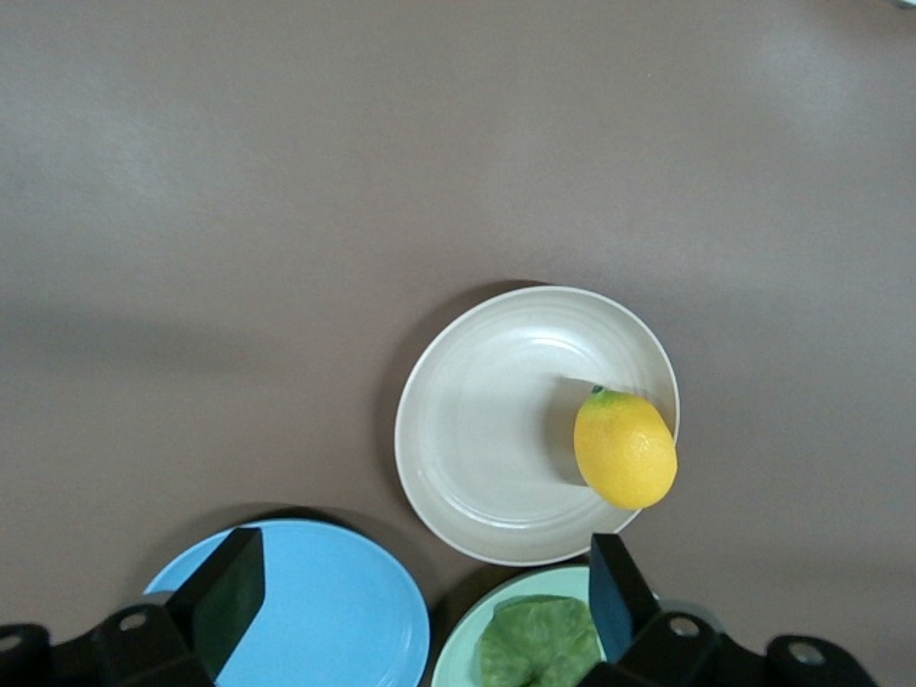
depth of the lemon at 624,450 (millimeters) = 343
depth of the mint green plate at 467,656 (millimeters) = 415
depth of the beige plate at 487,430 (millimeters) = 382
depth of the empty blue plate at 328,616 (millimeters) = 392
